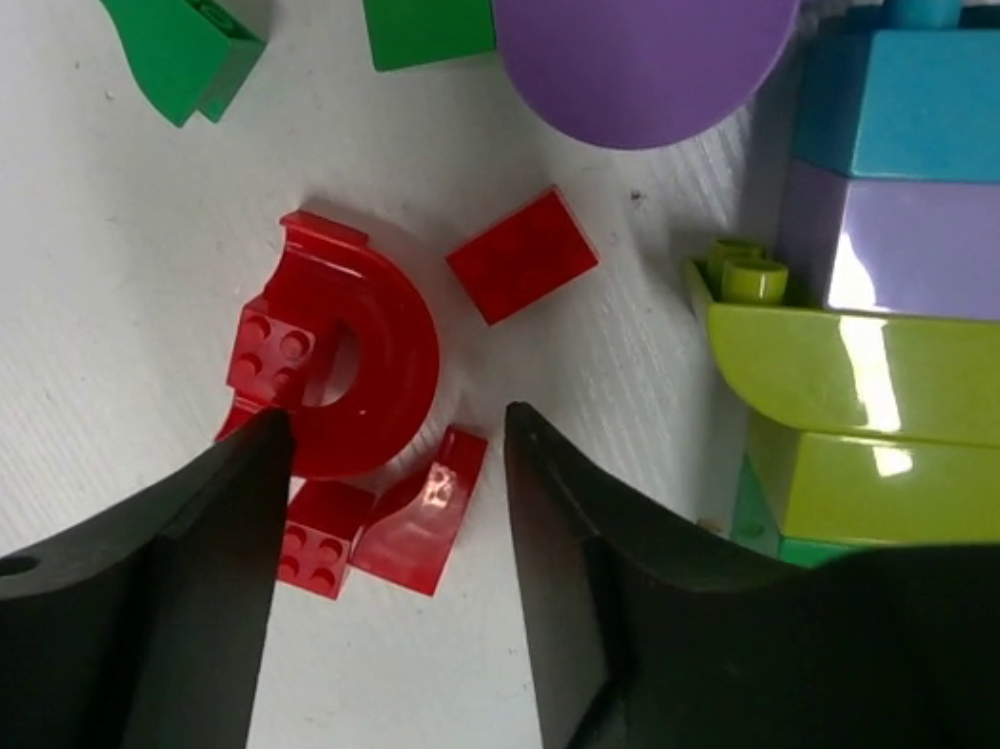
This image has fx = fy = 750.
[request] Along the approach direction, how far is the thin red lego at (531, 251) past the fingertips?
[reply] roughly 1.8 centimeters
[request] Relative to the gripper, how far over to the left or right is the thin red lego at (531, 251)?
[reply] 2.5 centimeters to the right
